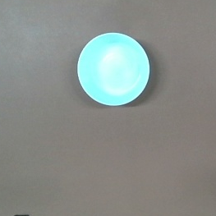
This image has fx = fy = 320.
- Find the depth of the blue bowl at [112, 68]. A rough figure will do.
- 56 centimetres
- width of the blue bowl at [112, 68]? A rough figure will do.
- 12 centimetres
